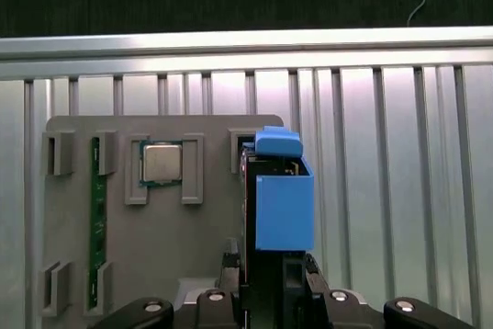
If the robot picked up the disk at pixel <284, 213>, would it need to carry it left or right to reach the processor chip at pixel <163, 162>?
Left.

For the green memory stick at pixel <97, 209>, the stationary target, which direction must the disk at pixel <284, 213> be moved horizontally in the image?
Left.

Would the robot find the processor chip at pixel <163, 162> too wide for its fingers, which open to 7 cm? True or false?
False.

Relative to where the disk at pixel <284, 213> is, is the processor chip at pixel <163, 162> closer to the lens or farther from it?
Farther.

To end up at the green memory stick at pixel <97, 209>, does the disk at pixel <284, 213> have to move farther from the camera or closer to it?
Farther.

